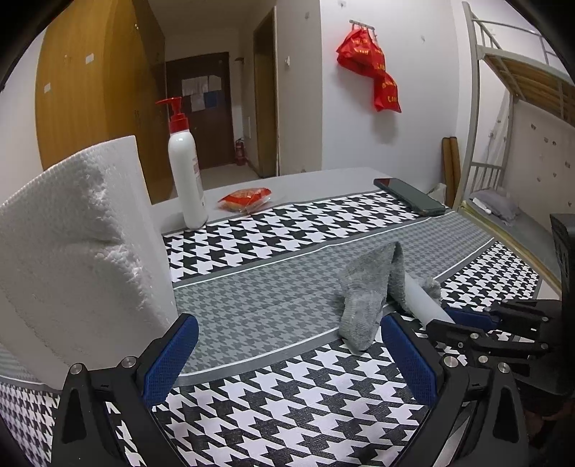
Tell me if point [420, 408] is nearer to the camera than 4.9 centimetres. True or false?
false

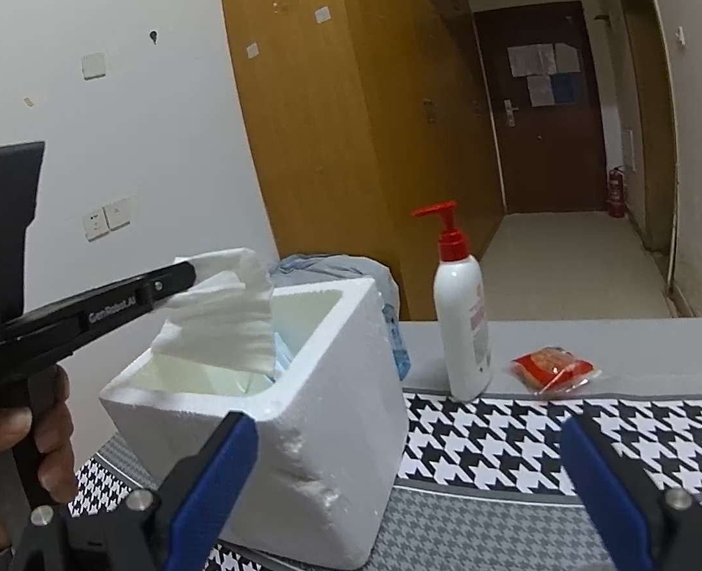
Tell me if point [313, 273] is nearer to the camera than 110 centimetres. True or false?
false

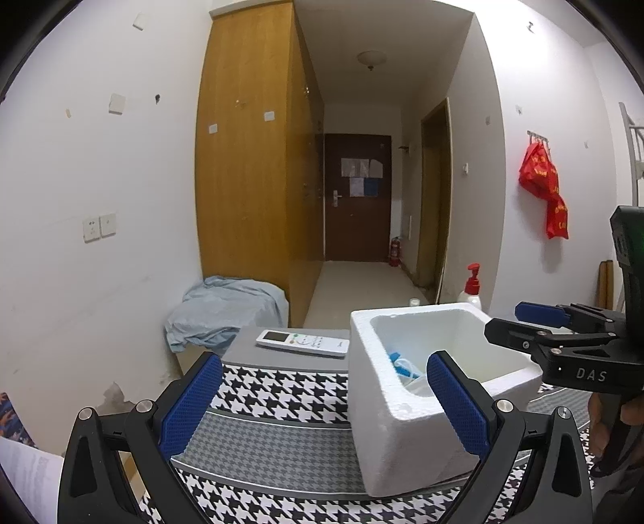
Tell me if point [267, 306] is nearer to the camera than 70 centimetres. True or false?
false

